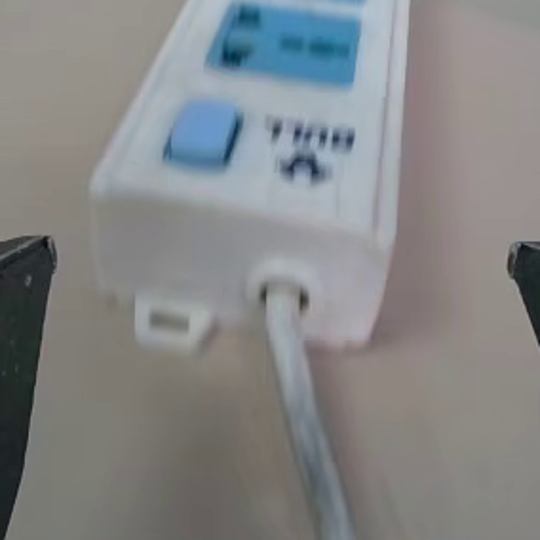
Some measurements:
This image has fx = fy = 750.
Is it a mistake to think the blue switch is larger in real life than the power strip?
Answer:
yes
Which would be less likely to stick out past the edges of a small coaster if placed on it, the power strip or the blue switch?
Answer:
the blue switch
